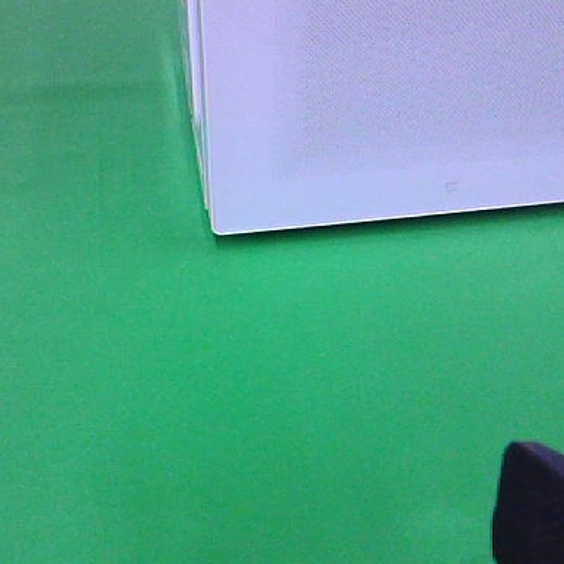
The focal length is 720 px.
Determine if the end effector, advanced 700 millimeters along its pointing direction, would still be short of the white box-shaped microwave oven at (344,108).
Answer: No.
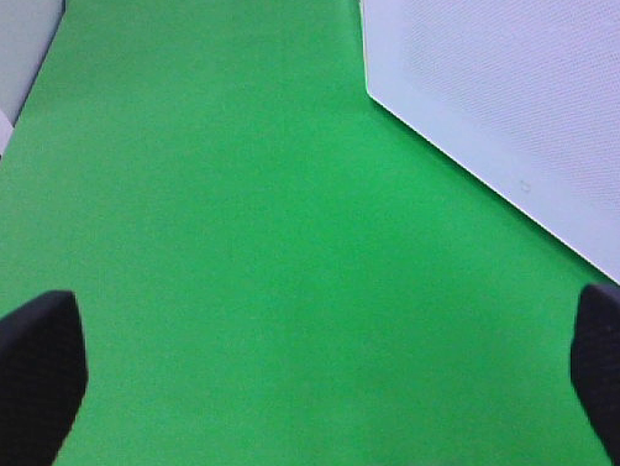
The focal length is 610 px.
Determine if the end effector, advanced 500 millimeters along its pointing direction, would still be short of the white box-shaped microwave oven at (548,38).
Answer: No.
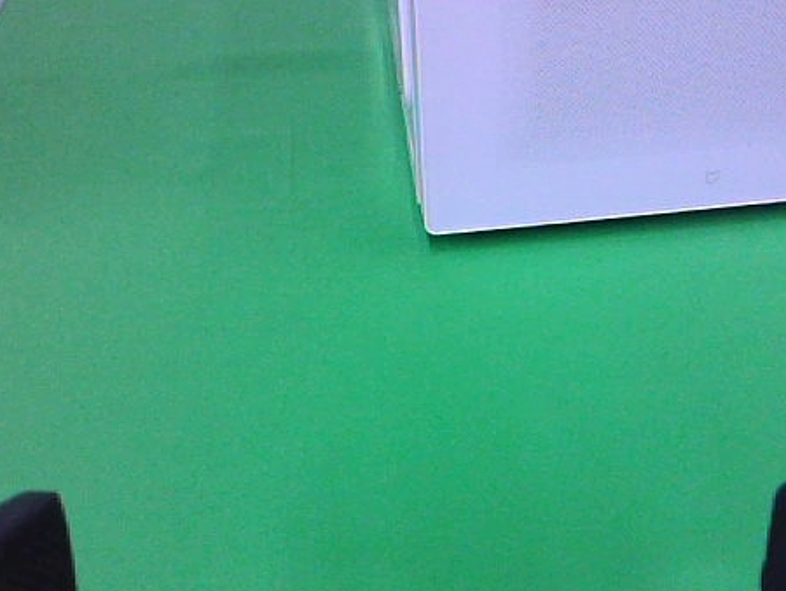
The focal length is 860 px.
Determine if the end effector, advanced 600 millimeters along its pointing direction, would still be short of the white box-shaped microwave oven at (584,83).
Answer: No.
